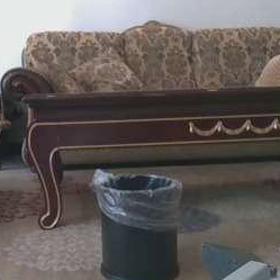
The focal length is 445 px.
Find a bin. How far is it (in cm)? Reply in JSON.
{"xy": [140, 227], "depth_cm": 116.5}
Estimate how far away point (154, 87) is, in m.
3.350
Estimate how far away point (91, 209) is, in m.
1.957
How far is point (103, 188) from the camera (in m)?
1.218
